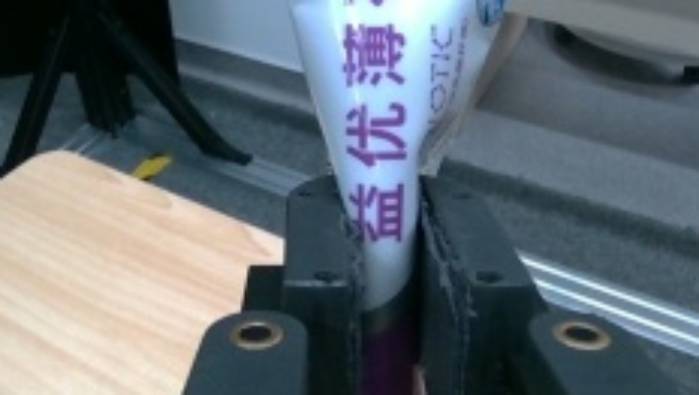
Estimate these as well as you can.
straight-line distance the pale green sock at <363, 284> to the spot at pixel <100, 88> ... not in view
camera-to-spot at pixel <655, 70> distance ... 1.73 meters
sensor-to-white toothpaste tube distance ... 0.08 meters
